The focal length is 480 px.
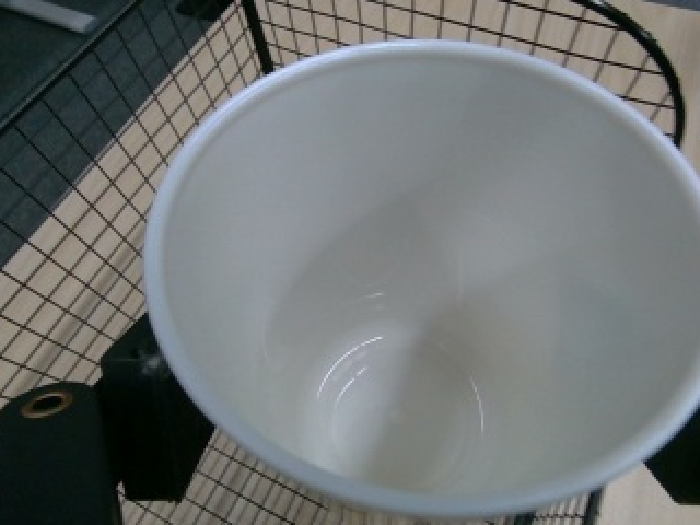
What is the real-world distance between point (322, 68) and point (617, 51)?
391 millimetres

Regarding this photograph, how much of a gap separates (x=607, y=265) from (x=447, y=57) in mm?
44

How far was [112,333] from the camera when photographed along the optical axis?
0.291 m

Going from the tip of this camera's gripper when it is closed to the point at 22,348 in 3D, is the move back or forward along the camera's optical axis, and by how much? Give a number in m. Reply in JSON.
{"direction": "forward", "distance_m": 0.178}

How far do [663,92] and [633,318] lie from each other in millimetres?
359

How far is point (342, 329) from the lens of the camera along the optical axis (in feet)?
0.420

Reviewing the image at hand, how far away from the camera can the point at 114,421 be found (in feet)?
0.234

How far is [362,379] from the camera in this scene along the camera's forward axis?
132mm

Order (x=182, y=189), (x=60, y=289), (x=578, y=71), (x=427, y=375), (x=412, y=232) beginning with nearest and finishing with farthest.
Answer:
(x=182, y=189) → (x=412, y=232) → (x=427, y=375) → (x=60, y=289) → (x=578, y=71)

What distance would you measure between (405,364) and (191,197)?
0.273ft

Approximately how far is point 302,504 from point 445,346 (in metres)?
0.152

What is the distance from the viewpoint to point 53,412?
6.3 cm

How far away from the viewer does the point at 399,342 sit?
13.4 cm

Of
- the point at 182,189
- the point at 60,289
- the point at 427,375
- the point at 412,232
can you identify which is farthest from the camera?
the point at 60,289

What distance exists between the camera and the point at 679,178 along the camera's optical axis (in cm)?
6.6

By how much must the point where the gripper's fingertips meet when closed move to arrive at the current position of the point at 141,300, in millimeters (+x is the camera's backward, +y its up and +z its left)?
(-187, -16, 143)

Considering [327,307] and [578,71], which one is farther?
[578,71]

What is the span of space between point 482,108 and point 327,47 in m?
0.358

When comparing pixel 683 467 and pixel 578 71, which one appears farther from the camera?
pixel 578 71

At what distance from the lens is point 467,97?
0.082 meters

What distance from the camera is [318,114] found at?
0.081m

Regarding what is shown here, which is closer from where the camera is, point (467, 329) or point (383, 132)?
point (383, 132)

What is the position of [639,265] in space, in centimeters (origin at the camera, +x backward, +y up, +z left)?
(-7.3, 0.0, -4.6)

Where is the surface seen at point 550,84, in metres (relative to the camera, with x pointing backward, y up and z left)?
(-0.076, 0.029, -0.033)

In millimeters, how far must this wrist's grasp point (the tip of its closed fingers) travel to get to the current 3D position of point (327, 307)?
19

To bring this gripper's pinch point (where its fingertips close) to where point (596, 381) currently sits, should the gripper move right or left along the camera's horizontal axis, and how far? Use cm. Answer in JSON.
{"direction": "right", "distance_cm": 2.7}

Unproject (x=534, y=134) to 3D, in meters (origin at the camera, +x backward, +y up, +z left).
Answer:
(-0.082, 0.022, -0.032)
